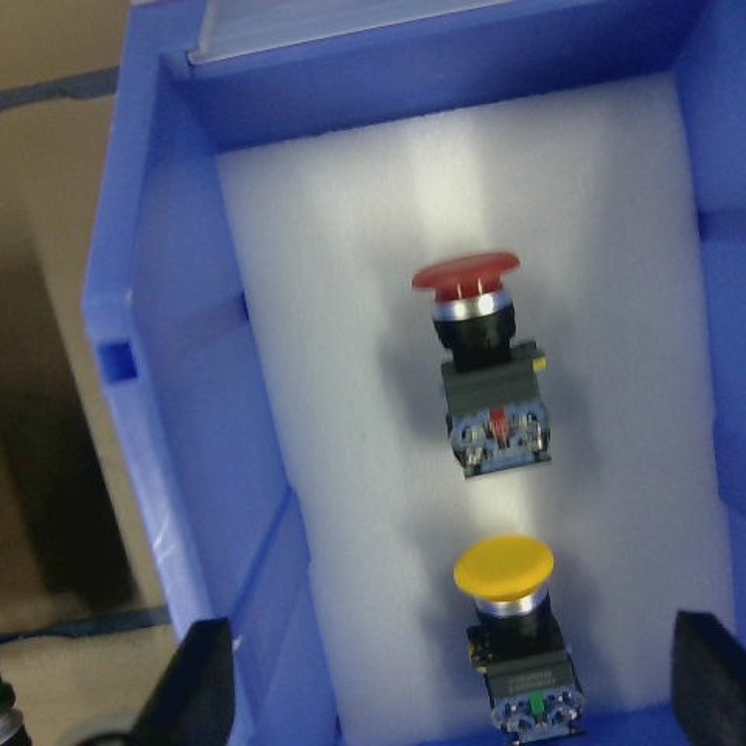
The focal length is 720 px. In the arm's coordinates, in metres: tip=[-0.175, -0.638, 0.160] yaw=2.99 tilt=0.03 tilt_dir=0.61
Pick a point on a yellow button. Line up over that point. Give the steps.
Yellow button: pixel (504, 568)
Spot straight below the gripper: (431, 472)
Gap right in the image ≈ 0.027 m
Gap up in the image ≈ -0.032 m
Image right, in the arm's axes = (cos(yaw), sin(yaw)) = (cos(2.99), sin(2.99)) = (-0.989, 0.151)
Image up, in the arm's axes = (-sin(yaw), cos(yaw)) = (-0.151, -0.989)
Move = gap right · image right + gap up · image up = 0.027 · (-0.989, 0.151) + (-0.032) · (-0.151, -0.989) = (-0.022, 0.036) m
Goal = tip + move = (-0.175, -0.638) + (-0.022, 0.036) = (-0.197, -0.602) m
Distance to move = √((-0.022)² + 0.036²) = 0.042 m
Lined up before moving (within 0.02 m)? 0.042 ≥ 0.02, so no
